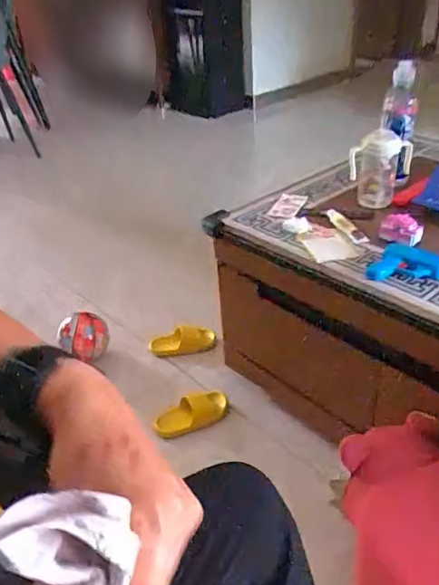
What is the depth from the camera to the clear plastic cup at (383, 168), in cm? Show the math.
Edge pixels: (379, 128), (379, 209)
Physical span parallel to the image plane ≈ 15.6 cm
Apparent span = 209 − 128 = 81 px
Focal length ≈ 520 px
Distance from the camera = focal length × physical span / apparent span = 520 × 15.6 / 81 = 100.1 cm
